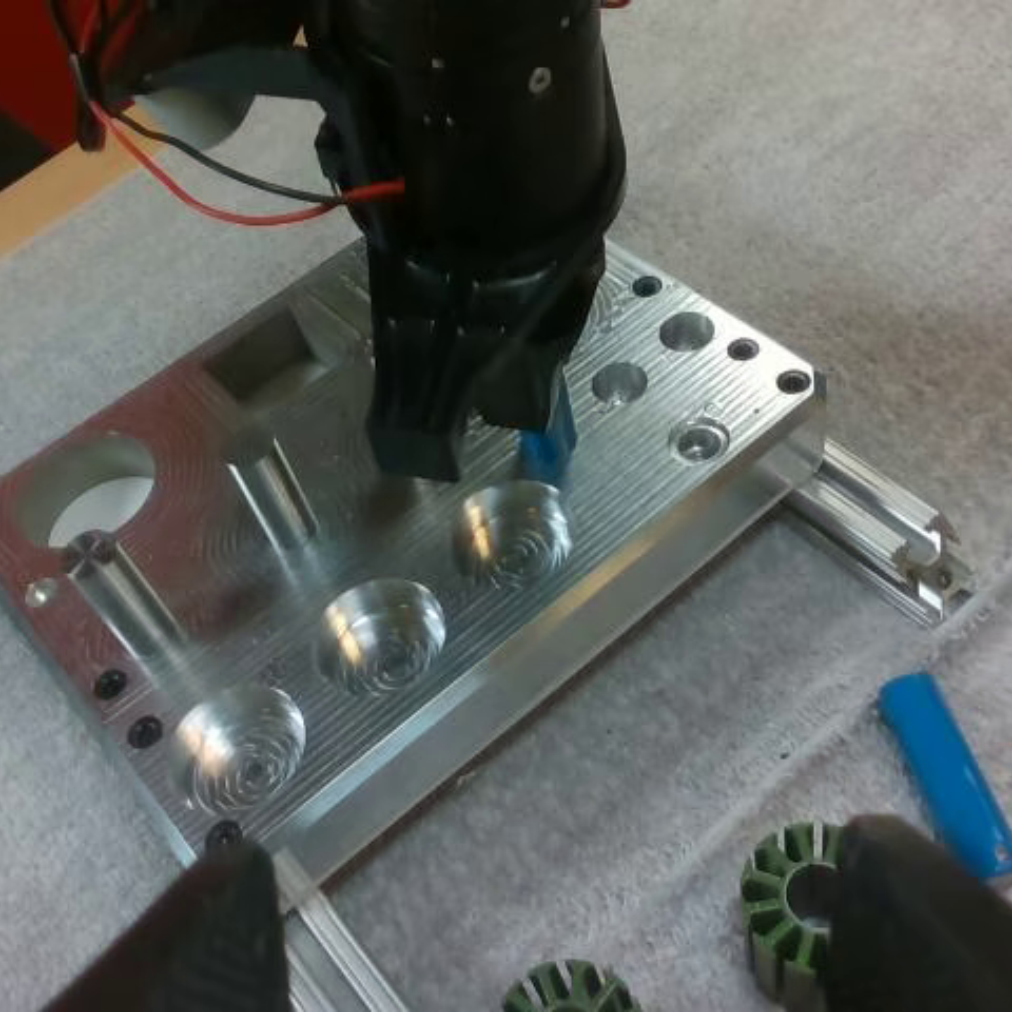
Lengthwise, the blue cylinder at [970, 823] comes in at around 64 mm.
